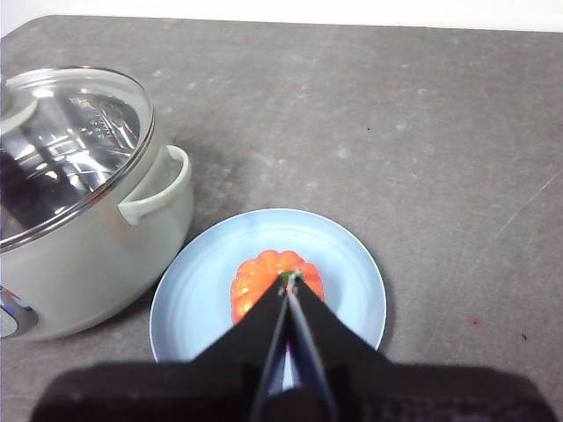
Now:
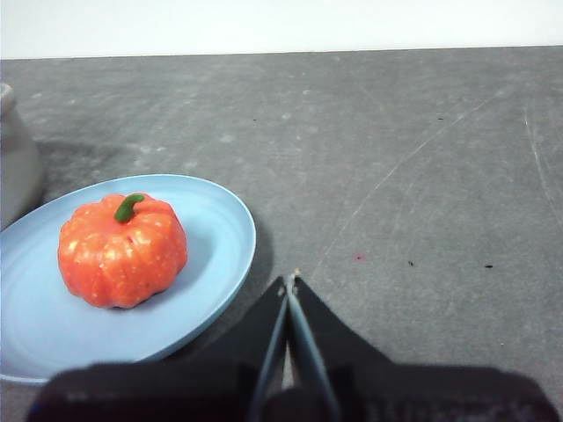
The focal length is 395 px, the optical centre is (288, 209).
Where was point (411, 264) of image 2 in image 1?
[524, 337]
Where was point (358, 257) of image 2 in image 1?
[475, 321]
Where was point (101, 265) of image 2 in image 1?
hidden
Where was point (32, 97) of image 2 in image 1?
[153, 75]
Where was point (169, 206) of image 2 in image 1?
[315, 269]
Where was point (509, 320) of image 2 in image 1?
out of view
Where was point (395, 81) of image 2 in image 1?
[520, 83]
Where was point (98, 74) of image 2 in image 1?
[209, 47]
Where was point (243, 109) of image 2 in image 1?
[356, 112]
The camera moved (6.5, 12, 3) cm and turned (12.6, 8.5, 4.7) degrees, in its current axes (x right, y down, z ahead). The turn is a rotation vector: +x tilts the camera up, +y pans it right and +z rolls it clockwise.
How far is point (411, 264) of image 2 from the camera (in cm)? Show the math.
Same point in image 1: (524, 337)
Lens distortion: small
Without the rotation = (524, 337) rotated by (-12.6, -8.5, -4.7) degrees = (481, 408)
Parallax in y = 408 - 264 = 144 px
Pixels from centre = 408 - 209 = 199 px
Depth = (focal length × move down - pixels from centre × move ahead) / parallax = (395 × 12 - 199 × 3) / 144 = (4740 - 597) / 144 = 4143 / 144 = 28.8 cm
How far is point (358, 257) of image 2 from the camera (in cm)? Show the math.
Same point in image 1: (475, 321)
Lens distortion: small
Without the rotation = (475, 321) rotated by (-12.6, -8.5, -4.7) degrees = (432, 398)
Parallax in y = 398 - 257 = 141 px
Pixels from centre = 398 - 209 = 189 px
Depth = (focal length × move down - pixels from centre × move ahead) / parallax = (395 × 12 - 189 × 3) / 141 = (4740 - 567) / 141 = 4173 / 141 = 29.6 cm
